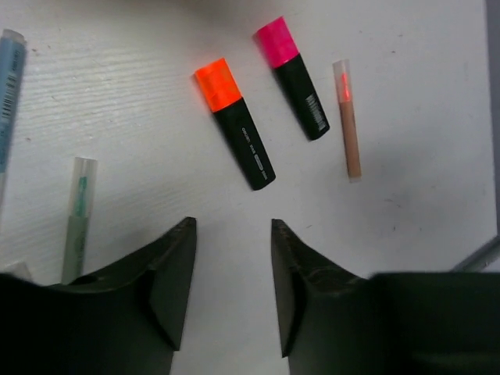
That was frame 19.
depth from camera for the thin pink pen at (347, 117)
29.7 centimetres.
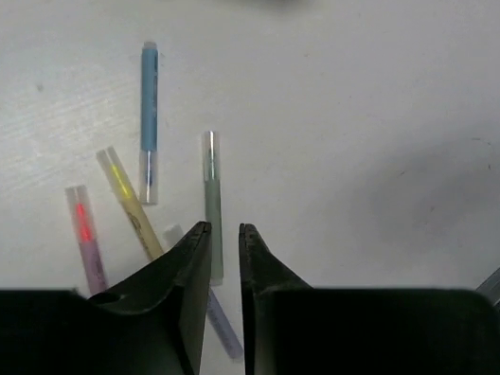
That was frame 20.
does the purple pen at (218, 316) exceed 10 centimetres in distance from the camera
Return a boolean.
True
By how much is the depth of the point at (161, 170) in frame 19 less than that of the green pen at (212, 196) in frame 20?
6.1 centimetres.
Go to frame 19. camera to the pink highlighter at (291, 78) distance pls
25.4 centimetres.
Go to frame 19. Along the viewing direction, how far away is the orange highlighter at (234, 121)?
23.3 centimetres.
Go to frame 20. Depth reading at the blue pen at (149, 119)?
26.9 centimetres.
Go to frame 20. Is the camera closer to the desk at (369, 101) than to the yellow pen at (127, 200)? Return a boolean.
False
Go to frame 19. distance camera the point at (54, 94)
19.0 centimetres.
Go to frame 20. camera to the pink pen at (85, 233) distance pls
25.0 centimetres.
